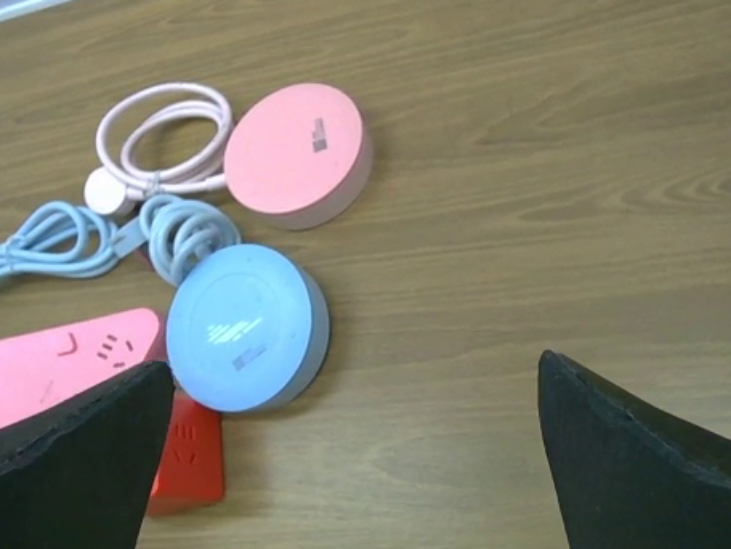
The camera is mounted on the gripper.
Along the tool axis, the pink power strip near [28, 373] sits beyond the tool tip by 14.2 centimetres.
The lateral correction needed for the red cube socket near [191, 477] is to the left.
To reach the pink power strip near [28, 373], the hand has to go left.
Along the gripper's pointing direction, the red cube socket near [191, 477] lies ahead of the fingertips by 6.6 centimetres.
